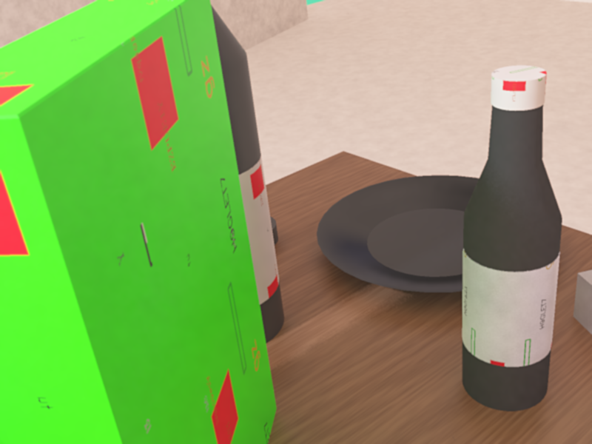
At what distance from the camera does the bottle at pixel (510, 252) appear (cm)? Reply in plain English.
Depth: 41.1 cm.

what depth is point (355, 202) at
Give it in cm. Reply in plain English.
I'd say 73.9 cm.

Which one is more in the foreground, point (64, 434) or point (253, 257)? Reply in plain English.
Point (64, 434) is closer.

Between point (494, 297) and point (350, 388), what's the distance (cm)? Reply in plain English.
roughly 13.9 cm

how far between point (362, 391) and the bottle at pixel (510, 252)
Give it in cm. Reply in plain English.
Just about 16.3 cm.

